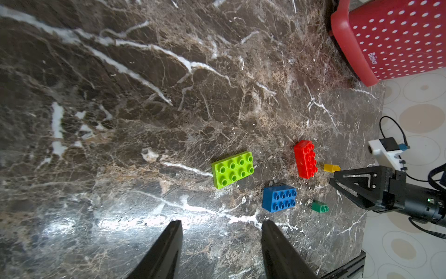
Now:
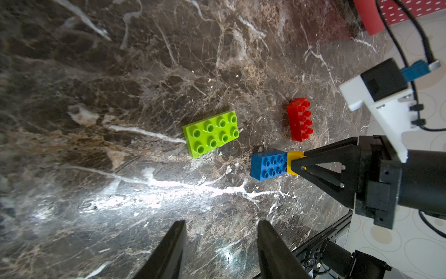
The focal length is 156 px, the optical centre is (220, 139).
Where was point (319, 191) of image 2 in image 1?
[327, 228]
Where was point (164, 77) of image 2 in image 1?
[202, 127]
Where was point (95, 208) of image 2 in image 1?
[145, 224]
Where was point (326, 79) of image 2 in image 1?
[328, 123]
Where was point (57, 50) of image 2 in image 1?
[142, 113]
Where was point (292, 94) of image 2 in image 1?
[298, 137]
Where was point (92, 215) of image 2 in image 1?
[143, 230]
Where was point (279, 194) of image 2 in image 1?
[287, 227]
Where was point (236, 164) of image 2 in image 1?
[250, 196]
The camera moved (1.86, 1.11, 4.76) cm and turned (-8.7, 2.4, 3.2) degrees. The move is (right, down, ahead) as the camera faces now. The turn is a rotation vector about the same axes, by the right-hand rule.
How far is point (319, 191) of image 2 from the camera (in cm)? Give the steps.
Match in image 1: (327, 228)
Lens distortion: small, but non-square pixels can throw off triangulation
Estimated depth ≈ 40.6 cm
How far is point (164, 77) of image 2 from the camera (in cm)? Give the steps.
Match in image 1: (202, 127)
Lens distortion: small
Without the rotation = (202, 127) rotated by (8.7, -2.4, -3.2) degrees = (193, 104)
Parallax in x = 193 - 164 = 29 px
Pixels from centre = 193 - 220 = -27 px
Depth = (focal length · move right - pixels from centre · move ahead) / parallax = (156 · 1.86 - (-27) · 4.76) / 29 = (290.16 - (-128.52)) / 29 = 418.68 / 29 = 14.4 cm
